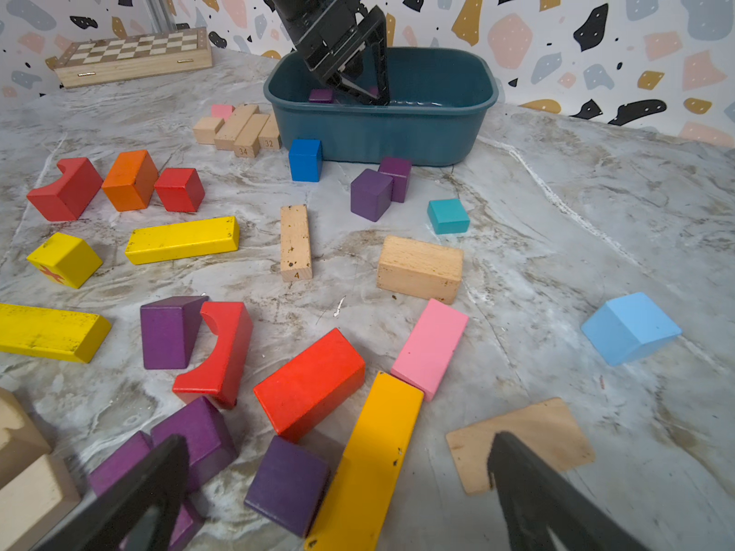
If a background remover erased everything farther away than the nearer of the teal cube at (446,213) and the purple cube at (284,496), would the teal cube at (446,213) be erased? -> yes
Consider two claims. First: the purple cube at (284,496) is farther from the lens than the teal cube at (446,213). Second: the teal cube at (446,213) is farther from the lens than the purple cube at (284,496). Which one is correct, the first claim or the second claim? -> the second claim
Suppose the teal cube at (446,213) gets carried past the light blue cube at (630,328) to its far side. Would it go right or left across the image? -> right
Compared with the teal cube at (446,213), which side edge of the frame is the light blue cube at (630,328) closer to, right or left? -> right
